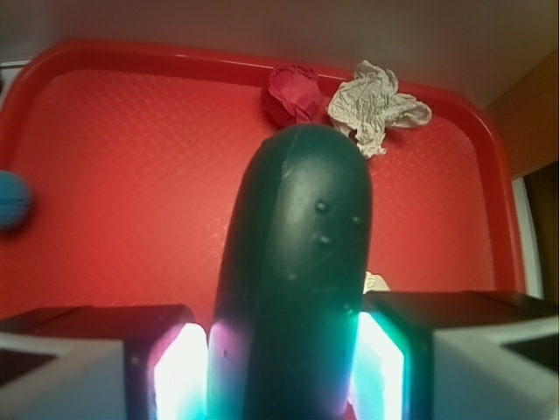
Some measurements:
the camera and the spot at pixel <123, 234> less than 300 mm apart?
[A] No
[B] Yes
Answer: B
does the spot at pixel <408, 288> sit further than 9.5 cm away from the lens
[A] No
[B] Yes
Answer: B
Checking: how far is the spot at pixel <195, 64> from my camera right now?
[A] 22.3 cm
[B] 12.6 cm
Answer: A
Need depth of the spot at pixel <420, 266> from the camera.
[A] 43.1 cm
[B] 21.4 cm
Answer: B
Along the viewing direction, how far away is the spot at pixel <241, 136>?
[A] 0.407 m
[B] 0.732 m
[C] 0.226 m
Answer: C
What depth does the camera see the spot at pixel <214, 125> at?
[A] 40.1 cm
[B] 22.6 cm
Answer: B
